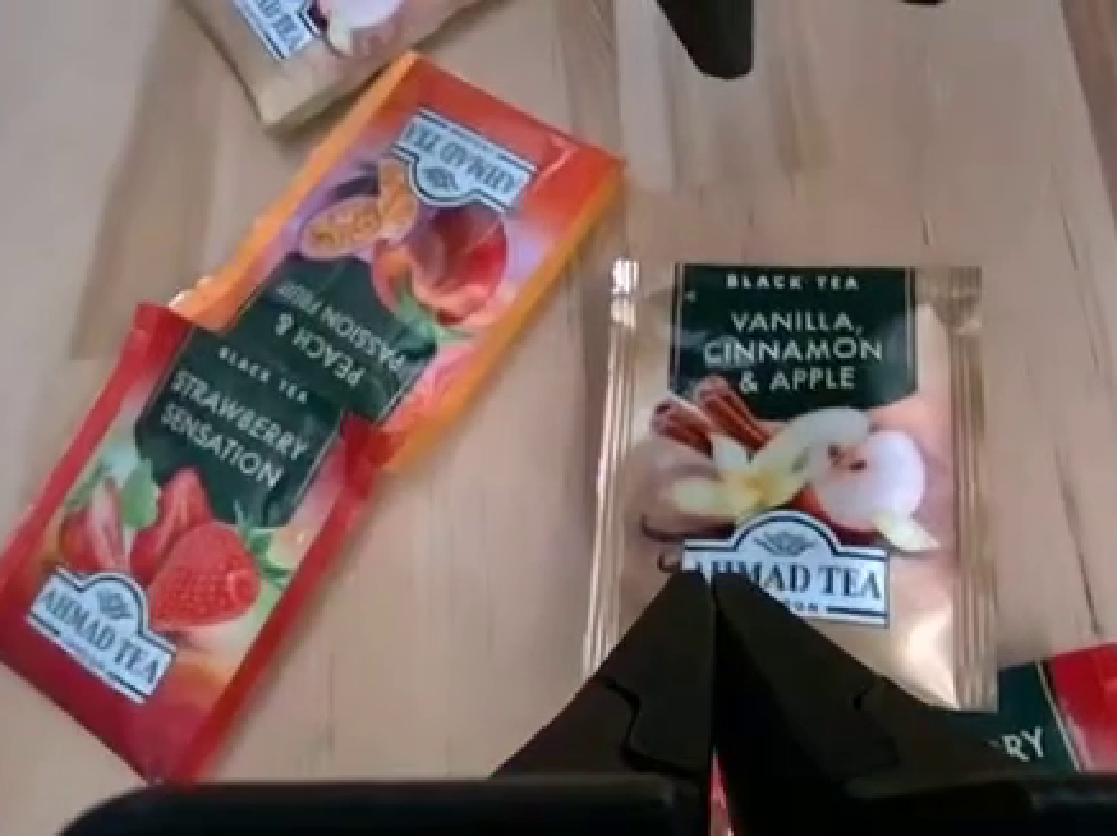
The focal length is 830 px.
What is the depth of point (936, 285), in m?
0.148
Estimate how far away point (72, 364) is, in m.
0.177
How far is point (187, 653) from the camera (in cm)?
15.0
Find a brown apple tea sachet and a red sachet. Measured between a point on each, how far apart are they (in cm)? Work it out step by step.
Brown apple tea sachet: at (793, 405), depth ~ 14.3 cm
Red sachet: at (141, 596), depth ~ 15.4 cm
Offset across the image ~ 12.5 cm
Depth offset = 15.4 - 14.3 = 1.1 cm
Total distance = sqrt(offset across the image**2 + depth offset**2) = sqrt(12.5**2 + 1.1**2) = 12.5 cm
